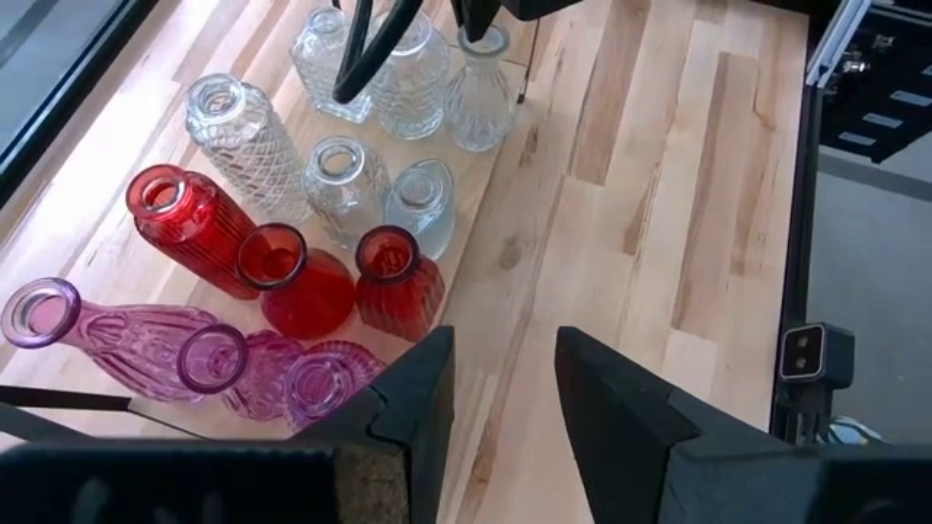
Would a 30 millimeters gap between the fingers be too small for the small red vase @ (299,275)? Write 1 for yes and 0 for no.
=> 1
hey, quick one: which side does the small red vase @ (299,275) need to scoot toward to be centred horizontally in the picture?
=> Right
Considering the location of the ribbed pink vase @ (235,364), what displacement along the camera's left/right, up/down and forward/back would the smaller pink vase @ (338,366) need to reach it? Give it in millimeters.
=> 55 millimeters to the left, 1 millimeter up, 1 millimeter back
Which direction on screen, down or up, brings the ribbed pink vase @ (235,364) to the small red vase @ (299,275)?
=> Up
